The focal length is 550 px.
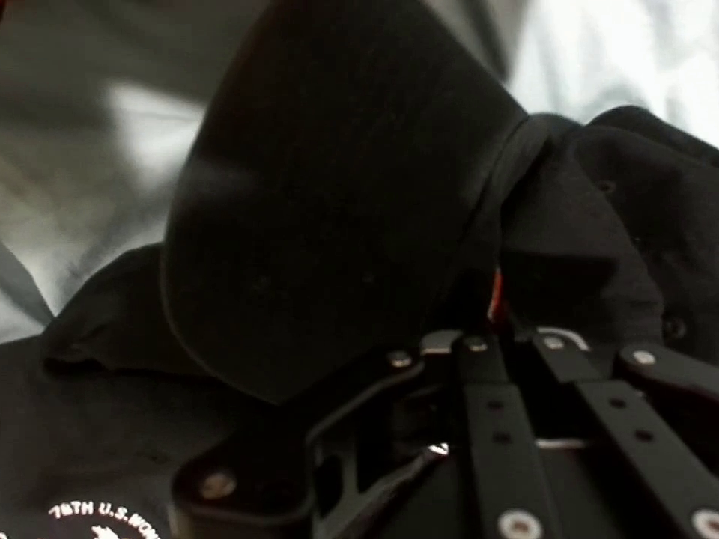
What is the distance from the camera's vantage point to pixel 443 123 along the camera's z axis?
14.8cm

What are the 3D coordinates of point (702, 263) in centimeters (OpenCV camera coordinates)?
(10.9, -0.2, 17.0)

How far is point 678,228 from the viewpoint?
0.17m

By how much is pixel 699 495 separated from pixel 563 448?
0.03 metres

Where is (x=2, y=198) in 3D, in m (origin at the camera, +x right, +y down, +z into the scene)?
(-0.129, -0.026, 0.207)

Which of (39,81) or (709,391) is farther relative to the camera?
(39,81)

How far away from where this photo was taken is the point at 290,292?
0.15 meters

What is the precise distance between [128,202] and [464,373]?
0.500ft

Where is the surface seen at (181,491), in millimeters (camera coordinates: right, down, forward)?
(-27, 34, 85)

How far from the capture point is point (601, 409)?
0.312 feet

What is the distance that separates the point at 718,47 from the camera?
0.642ft

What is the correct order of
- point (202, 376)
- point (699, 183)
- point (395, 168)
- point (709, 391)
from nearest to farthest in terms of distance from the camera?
point (709, 391) → point (395, 168) → point (699, 183) → point (202, 376)

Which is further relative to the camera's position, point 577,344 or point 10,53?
point 10,53

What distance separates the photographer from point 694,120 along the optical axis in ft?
0.68

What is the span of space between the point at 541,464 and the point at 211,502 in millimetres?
50

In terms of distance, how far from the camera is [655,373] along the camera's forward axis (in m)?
0.11

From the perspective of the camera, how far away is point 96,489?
212mm

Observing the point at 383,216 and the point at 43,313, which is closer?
the point at 383,216

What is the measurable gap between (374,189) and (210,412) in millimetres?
107

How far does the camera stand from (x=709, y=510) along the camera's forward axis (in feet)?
0.23

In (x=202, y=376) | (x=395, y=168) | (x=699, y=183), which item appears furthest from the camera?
(x=202, y=376)

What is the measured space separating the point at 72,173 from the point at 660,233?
205 mm

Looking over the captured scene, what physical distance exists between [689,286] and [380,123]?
11.1cm
